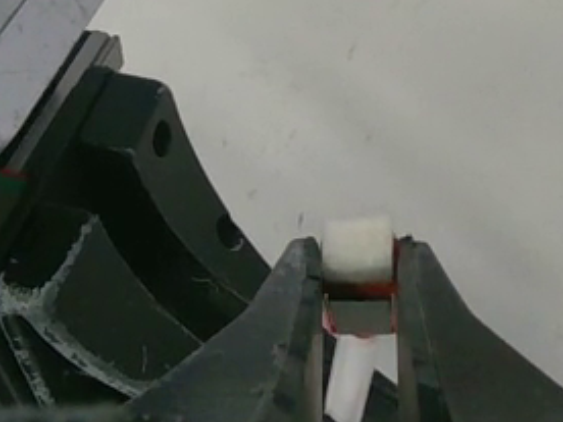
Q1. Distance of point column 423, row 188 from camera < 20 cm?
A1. No

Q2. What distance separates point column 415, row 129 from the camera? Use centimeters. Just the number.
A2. 38.7

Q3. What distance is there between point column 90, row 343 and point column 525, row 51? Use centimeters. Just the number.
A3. 26.9

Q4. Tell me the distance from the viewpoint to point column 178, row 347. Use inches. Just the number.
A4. 7.3

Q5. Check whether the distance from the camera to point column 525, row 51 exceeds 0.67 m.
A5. No

